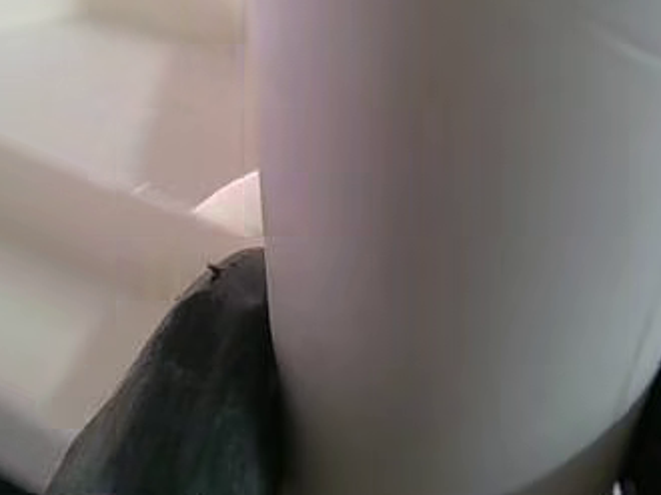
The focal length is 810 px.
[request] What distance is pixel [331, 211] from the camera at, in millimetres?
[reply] Depth: 59 millimetres.
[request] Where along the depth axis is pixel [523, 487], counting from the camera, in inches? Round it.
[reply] About 3 inches from the camera.
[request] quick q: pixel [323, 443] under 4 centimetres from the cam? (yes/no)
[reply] no
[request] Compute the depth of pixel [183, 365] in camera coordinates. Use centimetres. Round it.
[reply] The camera is 7 centimetres from pixel [183, 365].
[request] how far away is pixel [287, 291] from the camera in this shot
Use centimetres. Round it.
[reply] I'd say 7 centimetres.
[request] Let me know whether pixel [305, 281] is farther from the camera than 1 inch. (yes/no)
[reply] yes
